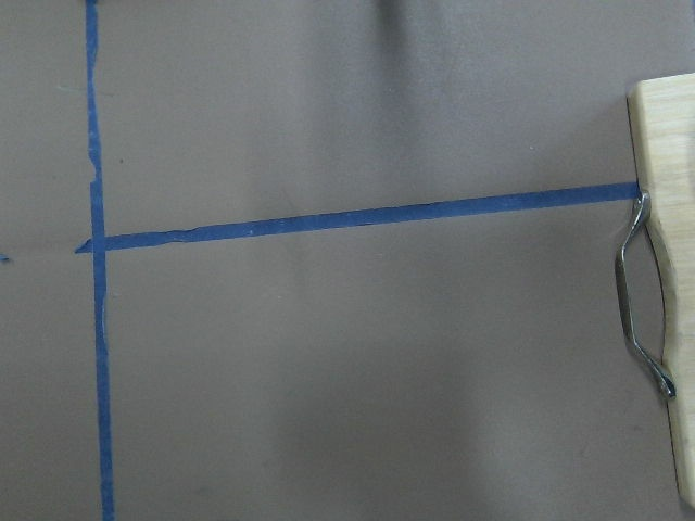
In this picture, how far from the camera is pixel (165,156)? approximately 35.2 cm
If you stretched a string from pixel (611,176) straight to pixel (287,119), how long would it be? approximately 20.7 cm
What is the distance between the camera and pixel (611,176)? approximately 30.1 cm
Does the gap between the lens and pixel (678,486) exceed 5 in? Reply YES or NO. YES
